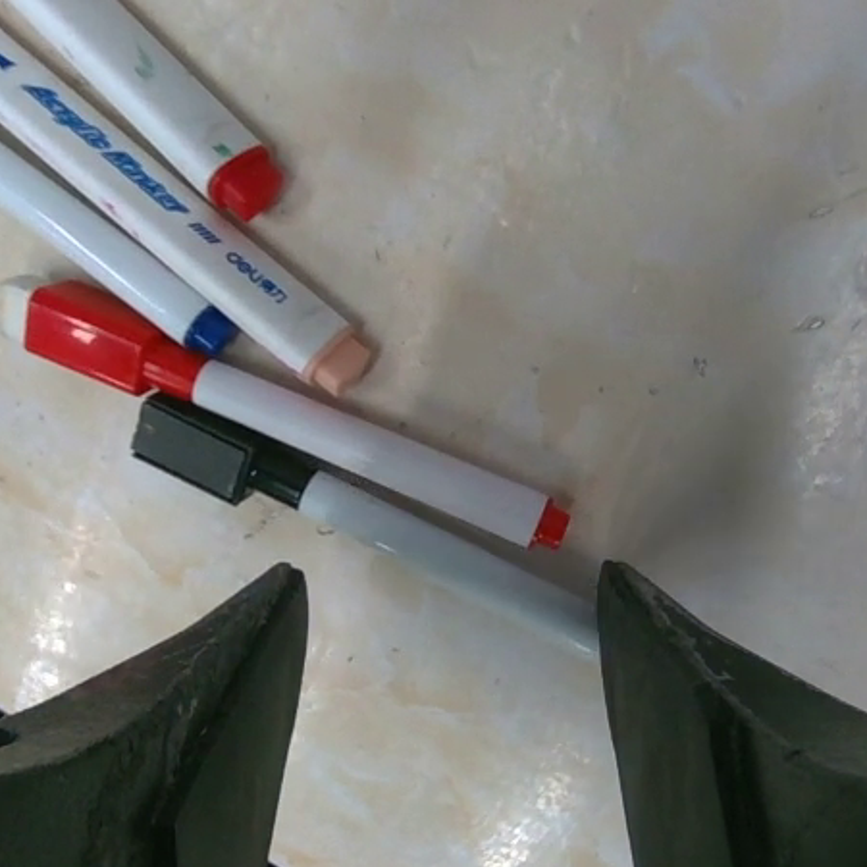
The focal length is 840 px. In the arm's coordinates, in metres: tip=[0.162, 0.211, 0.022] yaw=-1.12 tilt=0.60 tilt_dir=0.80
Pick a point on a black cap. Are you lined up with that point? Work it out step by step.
Black cap: at (199, 442)
Spot straight below the gripper: (466, 557)
Offset right in the picture ≈ -0.048 m
Offset up in the picture ≈ 0.022 m
Picture right, in the arm's axes = (cos(yaw), sin(yaw)) = (cos(-1.12), sin(-1.12)) = (0.436, -0.900)
Picture up, in the arm's axes = (-sin(yaw), cos(yaw)) = (0.900, 0.436)
Move = offset right × picture right + offset up × picture up = -0.048 × (0.436, -0.900) + 0.022 × (0.900, 0.436) = (-0.001, 0.053) m
Goal = tip + move = (0.162, 0.211) + (-0.001, 0.053) = (0.161, 0.264) m
Length of the move = √((-0.001)² + 0.053²) = 0.053 m
Lined up (within 0.02 m)? 0.053 ≥ 0.02, so no
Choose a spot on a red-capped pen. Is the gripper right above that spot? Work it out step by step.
Red-capped pen: at (91, 332)
Spot straight below the gripper: (466, 557)
Offset right in the picture ≈ -0.066 m
Offset up in the picture ≈ 0.043 m
Picture right, in the arm's axes = (cos(yaw), sin(yaw)) = (cos(-1.12), sin(-1.12)) = (0.436, -0.900)
Picture up, in the arm's axes = (-sin(yaw), cos(yaw)) = (0.900, 0.436)
Move = offset right × picture right + offset up × picture up = -0.066 × (0.436, -0.900) + 0.043 × (0.900, 0.436) = (0.010, 0.078) m
Goal = tip + move = (0.162, 0.211) + (0.010, 0.078) = (0.172, 0.289) m
Length of the move = √(0.010² + 0.078²) = 0.079 m
Lined up (within 0.02 m)? 0.079 ≥ 0.02, so no
